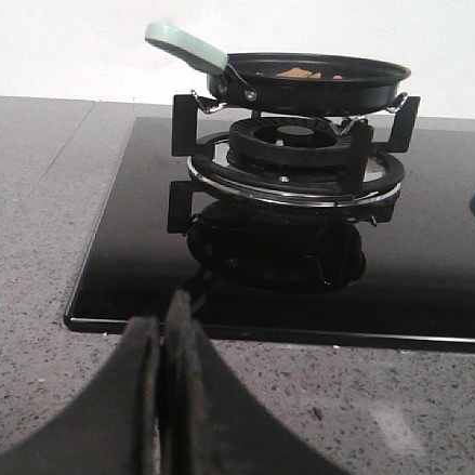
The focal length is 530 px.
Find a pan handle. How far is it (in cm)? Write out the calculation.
Pixel: (203, 56)
Endpoints: (146, 27), (225, 68)
Span in pixels = sqrt((225 - 146)**2 + (68 - 27)**2) = 89 px
Real span ~ 6.0 cm
Distance = focal length * real span / span in pixels = 530 * 6.0 / 89 = 35.7 cm
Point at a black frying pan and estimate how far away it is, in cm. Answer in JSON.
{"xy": [326, 83], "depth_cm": 35.5}
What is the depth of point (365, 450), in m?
0.193
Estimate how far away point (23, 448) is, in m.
0.065
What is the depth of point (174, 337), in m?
0.113
